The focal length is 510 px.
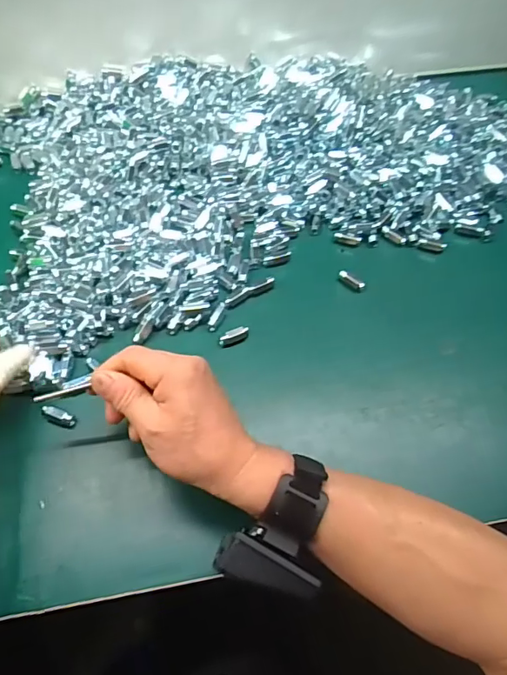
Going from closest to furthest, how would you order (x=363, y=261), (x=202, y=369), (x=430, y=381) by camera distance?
1. (x=202, y=369)
2. (x=430, y=381)
3. (x=363, y=261)

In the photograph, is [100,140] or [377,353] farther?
[100,140]

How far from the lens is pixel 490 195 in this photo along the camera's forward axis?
57.7 cm

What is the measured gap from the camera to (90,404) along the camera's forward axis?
42.8cm

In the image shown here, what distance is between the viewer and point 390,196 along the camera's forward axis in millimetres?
557

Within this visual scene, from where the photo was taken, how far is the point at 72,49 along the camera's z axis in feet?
1.90

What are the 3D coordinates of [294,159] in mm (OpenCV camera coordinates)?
(45, -198, 565)

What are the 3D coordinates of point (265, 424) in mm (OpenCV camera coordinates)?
(10, 76, 439)

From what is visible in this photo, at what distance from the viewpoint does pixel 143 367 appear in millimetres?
357

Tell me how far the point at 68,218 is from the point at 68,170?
63mm

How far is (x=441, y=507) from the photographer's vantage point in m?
0.36

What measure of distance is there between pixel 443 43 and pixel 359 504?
2.044 feet

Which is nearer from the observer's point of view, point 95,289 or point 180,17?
point 95,289

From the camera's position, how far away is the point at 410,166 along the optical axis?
574 mm

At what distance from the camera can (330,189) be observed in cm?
54.9

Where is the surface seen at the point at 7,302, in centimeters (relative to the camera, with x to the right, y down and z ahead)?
(-23.3, -3.3, 47.1)

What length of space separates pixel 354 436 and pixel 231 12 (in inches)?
19.91

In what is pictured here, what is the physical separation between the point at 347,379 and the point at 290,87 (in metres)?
0.37

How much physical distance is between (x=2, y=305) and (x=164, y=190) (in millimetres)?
215

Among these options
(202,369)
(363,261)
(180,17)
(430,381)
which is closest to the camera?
(202,369)

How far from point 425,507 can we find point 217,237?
31.9 centimetres

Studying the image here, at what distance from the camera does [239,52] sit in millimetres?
626

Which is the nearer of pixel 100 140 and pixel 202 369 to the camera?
pixel 202 369
